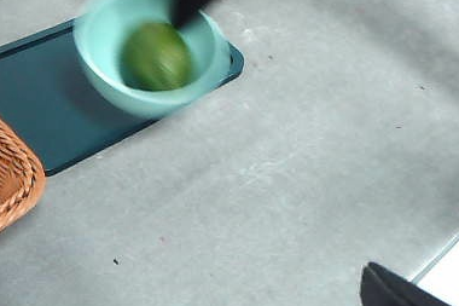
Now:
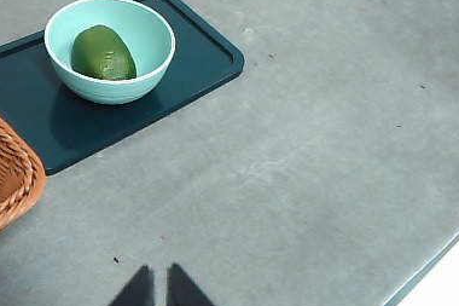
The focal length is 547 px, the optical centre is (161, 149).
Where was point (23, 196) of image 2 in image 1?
[23, 198]
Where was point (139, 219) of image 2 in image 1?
[139, 220]
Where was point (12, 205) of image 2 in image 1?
[12, 206]
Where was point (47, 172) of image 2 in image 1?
[47, 173]
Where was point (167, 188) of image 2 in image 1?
[167, 189]
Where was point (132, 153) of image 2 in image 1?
[131, 154]
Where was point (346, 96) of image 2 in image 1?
[345, 97]
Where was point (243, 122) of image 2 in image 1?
[243, 123]
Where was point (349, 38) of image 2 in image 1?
[349, 38]
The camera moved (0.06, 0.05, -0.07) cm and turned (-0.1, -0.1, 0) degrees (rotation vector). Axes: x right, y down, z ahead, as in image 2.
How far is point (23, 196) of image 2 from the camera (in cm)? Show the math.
Match in image 1: (23, 198)
Lens distortion: small
With the camera's turn undone = (23, 198) rotated by (0.1, 0.1, 0) degrees = (24, 197)
Parallax in x = 24 - 23 = 1 px, too small to triangulate
Estimated depth ≈ 38.9 cm
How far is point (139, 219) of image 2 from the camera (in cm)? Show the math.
Match in image 1: (139, 220)
Lens distortion: small
With the camera's turn undone = (139, 220) rotated by (0.1, 0.1, 0) degrees = (140, 219)
Parallax in x = 140 - 139 = 1 px, too small to triangulate
Estimated depth ≈ 45.9 cm
